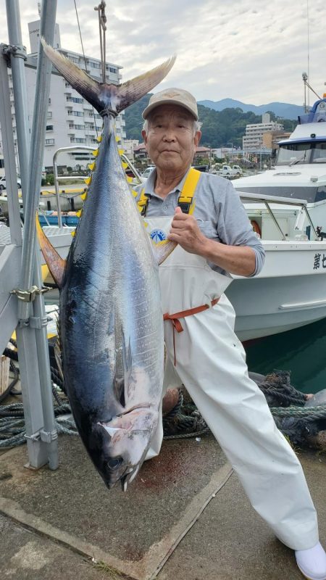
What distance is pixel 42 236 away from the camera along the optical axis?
161cm

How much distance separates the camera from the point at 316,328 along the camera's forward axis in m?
7.86

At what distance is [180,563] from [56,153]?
432 cm

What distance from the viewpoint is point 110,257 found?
5.03 feet

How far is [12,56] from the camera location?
6.61ft

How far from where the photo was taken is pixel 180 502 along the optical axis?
2.27 metres

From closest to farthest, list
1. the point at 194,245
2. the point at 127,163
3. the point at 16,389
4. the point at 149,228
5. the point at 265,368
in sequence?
the point at 194,245 < the point at 149,228 < the point at 127,163 < the point at 16,389 < the point at 265,368

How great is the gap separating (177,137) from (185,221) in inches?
20.4

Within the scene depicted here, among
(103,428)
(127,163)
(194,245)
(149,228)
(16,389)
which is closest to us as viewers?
(103,428)

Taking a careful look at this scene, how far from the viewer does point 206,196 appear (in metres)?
1.97

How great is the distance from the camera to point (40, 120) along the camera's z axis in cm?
172

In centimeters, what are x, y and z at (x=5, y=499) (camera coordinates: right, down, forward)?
(-86, 114, 231)

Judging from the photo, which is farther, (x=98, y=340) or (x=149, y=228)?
(x=149, y=228)

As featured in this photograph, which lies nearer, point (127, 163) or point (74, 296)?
point (74, 296)

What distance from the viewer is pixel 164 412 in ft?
9.64

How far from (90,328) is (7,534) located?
4.40ft

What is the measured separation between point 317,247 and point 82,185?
91.1 ft

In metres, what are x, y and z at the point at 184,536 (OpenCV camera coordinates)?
(0.10, 1.18, 2.03)

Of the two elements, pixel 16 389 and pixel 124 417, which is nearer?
pixel 124 417

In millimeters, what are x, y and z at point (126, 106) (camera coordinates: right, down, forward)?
(-146, -733, 1686)

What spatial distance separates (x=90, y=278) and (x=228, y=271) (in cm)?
68

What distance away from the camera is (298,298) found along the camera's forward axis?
247 inches

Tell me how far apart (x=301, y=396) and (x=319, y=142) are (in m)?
7.14
